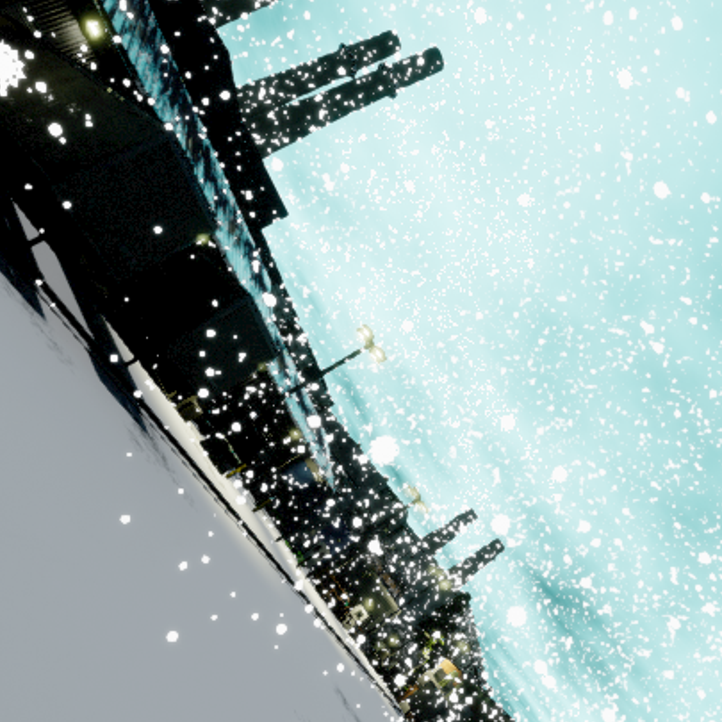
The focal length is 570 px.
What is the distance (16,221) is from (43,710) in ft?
51.9

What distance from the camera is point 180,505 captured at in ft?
51.9

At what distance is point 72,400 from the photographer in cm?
1205

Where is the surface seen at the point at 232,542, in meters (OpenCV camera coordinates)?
(-4.43, 6.51, 20.43)

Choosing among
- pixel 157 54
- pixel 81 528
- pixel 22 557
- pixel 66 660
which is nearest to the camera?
pixel 66 660

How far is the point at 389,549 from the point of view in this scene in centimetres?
6124

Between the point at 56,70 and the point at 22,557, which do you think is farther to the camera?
the point at 56,70

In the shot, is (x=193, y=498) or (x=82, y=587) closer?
(x=82, y=587)

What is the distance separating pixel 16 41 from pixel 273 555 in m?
22.5

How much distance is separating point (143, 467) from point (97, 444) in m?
2.86

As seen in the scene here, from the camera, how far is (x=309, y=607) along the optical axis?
9.60 meters

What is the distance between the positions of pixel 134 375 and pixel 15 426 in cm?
1308

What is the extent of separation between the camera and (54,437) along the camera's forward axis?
376 inches

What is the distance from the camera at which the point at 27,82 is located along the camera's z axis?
17.6 m

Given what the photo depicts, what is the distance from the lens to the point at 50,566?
661 centimetres

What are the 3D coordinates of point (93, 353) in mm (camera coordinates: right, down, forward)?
(-7452, -108, 17150)

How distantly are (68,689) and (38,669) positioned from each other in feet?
1.34

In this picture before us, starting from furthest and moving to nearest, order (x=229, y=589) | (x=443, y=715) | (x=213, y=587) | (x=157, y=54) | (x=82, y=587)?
(x=443, y=715) → (x=157, y=54) → (x=229, y=589) → (x=213, y=587) → (x=82, y=587)

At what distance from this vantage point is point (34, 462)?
26.7 feet

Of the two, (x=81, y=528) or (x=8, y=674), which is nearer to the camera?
(x=8, y=674)

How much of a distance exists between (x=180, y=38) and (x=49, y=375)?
827 inches

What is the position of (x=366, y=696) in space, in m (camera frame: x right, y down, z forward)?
(0.42, 19.92, 32.77)

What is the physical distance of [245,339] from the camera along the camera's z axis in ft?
58.8
